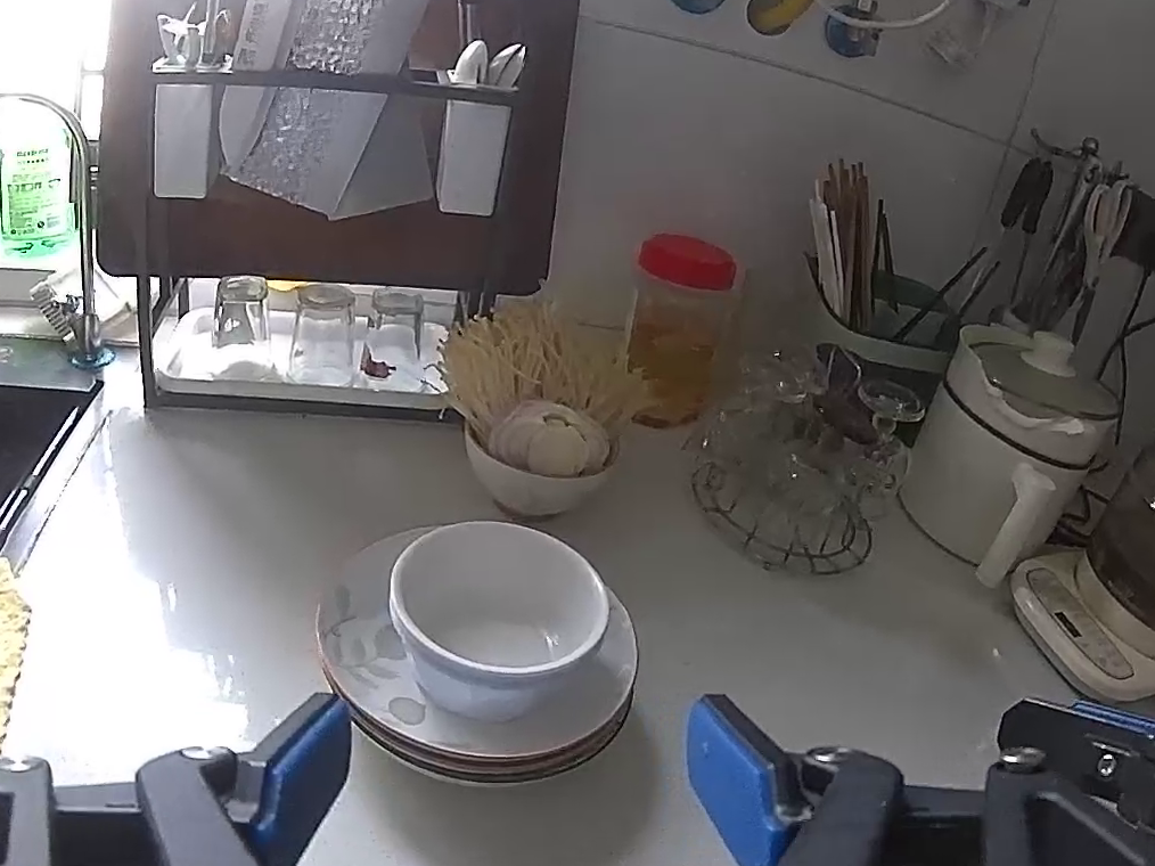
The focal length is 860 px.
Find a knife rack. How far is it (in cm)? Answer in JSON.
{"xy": [330, 176], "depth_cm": 61.6}
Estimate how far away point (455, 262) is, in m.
0.698
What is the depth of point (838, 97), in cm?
73.0
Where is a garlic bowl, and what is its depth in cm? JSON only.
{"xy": [541, 466], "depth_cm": 60.8}
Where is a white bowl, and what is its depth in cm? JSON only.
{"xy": [501, 620], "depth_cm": 53.6}
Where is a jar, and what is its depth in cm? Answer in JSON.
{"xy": [684, 324], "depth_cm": 77.8}
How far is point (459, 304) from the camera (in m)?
0.737
